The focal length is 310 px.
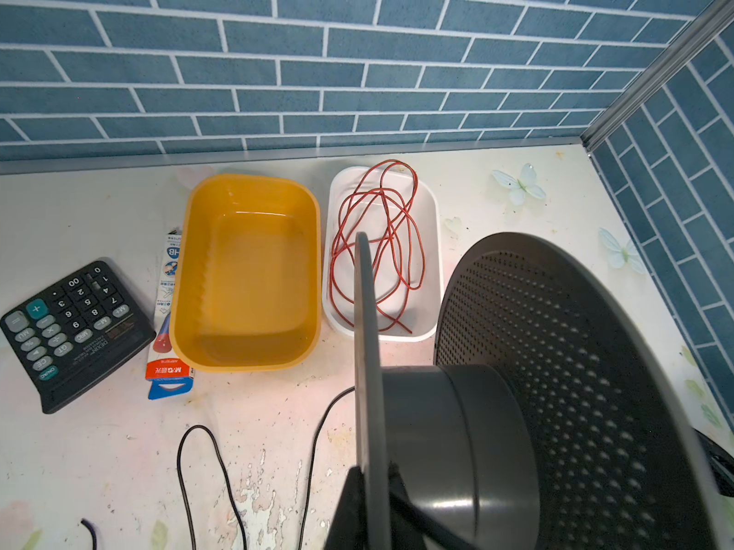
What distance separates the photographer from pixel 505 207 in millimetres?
592

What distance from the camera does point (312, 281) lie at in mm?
429

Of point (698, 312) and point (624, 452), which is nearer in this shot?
point (624, 452)

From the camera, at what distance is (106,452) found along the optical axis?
33.4 centimetres

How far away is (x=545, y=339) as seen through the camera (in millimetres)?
103

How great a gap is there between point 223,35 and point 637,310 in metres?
0.771

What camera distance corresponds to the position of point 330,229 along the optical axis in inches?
16.67

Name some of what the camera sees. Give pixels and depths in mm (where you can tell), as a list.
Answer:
- black calculator [75, 328]: 357 mm
- white tray [435, 266]: 450 mm
- pen box [167, 367]: 365 mm
- spool core [457, 428]
- yellow tray [247, 285]: 434 mm

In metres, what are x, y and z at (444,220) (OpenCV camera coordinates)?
(0.136, -0.086, 0.551)

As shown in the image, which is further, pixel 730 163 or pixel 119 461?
pixel 730 163

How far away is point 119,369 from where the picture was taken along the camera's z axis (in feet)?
1.209

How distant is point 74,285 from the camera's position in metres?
0.381

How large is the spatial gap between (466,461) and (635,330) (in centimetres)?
6.6

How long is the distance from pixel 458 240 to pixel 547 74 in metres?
0.319

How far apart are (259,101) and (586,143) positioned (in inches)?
28.60

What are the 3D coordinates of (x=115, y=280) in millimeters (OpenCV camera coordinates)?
(-315, 7, 392)

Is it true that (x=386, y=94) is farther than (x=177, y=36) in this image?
Yes

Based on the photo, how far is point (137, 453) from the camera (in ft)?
1.112
